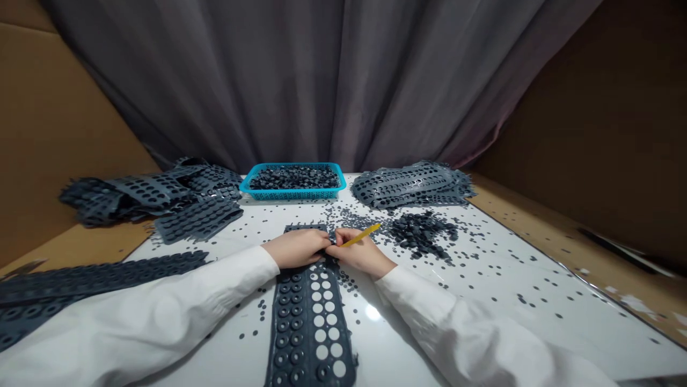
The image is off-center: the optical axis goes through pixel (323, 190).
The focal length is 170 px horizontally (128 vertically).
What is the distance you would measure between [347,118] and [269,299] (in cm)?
54.1

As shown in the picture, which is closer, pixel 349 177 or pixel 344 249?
pixel 344 249

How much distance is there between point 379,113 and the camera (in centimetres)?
49.1

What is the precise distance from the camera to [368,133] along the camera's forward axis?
518 millimetres

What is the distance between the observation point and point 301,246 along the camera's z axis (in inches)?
9.57

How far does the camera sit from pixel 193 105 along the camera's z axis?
1.385 feet

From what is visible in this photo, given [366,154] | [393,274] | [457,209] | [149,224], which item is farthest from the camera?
[366,154]

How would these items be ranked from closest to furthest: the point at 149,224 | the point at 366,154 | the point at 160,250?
the point at 160,250, the point at 149,224, the point at 366,154

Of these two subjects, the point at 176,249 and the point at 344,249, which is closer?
the point at 344,249

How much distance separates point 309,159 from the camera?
0.571 m

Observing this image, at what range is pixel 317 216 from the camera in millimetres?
417

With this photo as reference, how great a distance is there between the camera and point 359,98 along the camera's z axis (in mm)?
415

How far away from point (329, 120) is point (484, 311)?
53.7 cm

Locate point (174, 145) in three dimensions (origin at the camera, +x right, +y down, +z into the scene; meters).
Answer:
(-0.471, -0.189, 0.531)

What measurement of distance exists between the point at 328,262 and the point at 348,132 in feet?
1.475

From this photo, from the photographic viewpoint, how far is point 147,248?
1.093ft

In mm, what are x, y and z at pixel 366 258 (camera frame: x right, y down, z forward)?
(63, 132, 244)

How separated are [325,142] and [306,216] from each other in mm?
303

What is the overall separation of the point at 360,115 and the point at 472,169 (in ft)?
1.828

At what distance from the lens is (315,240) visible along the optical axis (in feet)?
0.835

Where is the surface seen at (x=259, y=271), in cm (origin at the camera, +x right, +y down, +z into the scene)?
(-7.8, 13.3, 20.5)

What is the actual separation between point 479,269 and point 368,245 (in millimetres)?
229

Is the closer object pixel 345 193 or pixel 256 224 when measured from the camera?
pixel 256 224
